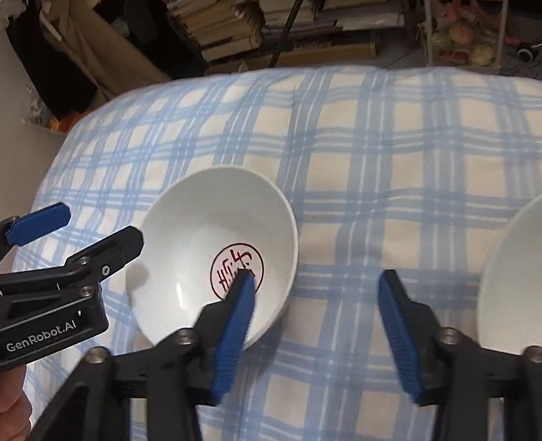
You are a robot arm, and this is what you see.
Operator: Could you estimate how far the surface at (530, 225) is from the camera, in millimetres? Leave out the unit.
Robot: 101
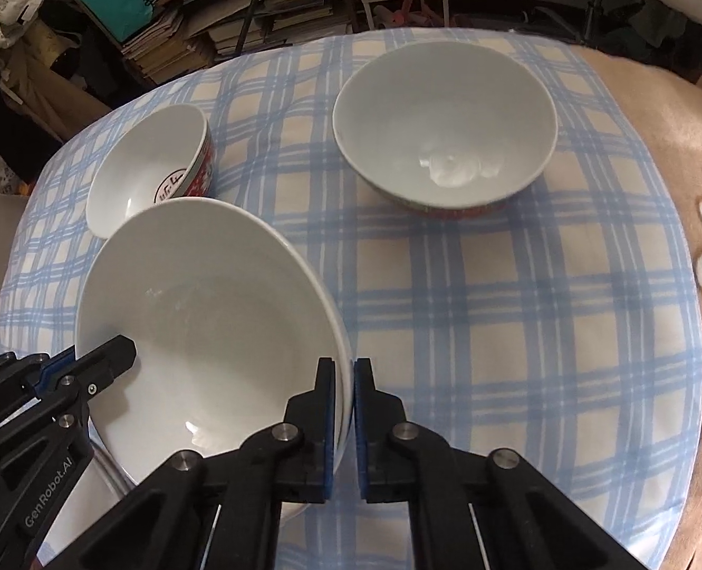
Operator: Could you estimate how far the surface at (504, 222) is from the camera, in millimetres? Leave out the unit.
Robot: 162
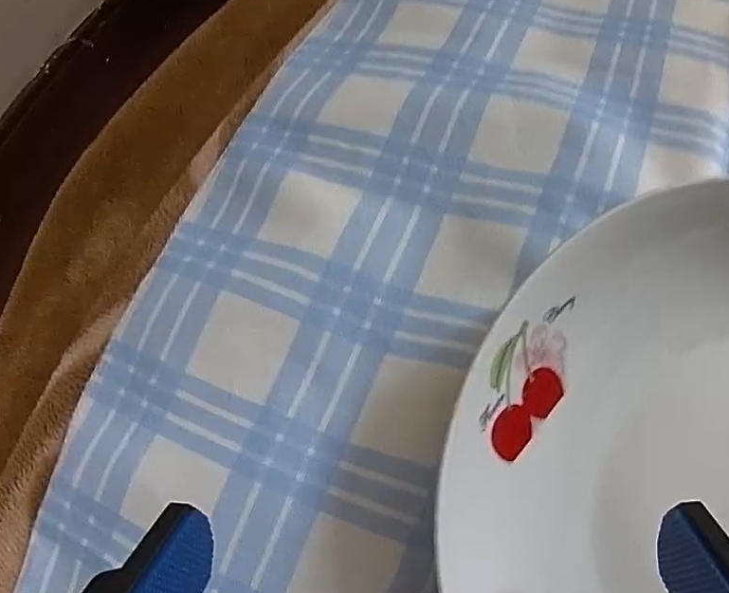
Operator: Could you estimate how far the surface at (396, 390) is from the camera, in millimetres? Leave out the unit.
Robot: 163
